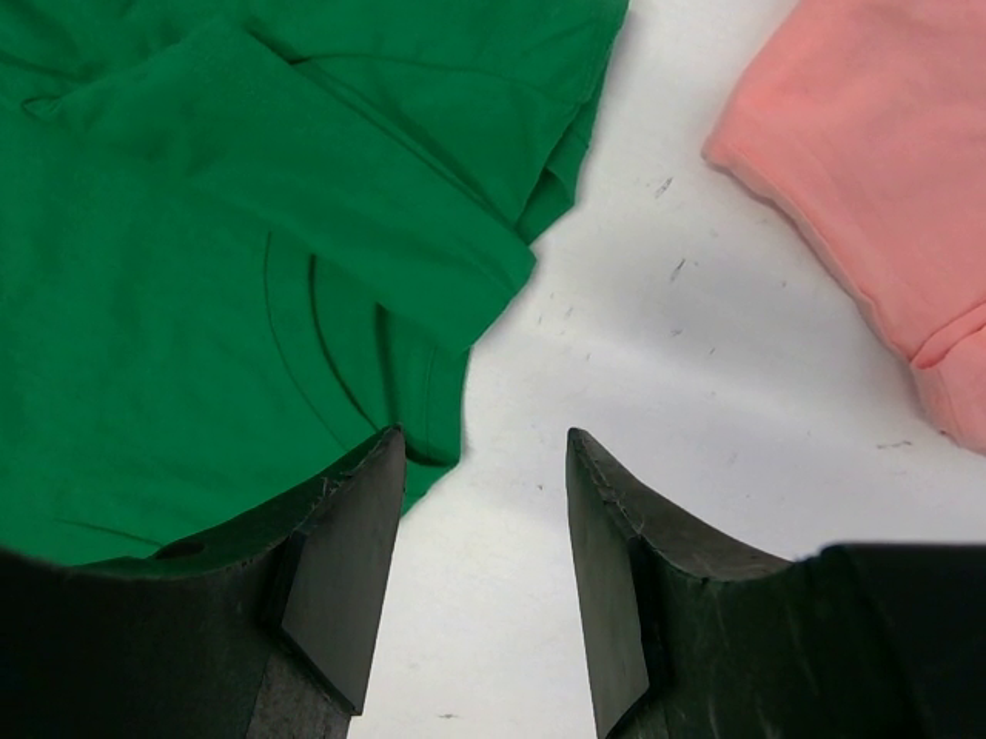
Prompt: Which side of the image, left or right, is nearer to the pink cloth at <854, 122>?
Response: Right

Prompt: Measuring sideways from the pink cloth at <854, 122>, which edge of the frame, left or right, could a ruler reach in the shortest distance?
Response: Right

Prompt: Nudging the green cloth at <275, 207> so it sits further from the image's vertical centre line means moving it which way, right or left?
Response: Left

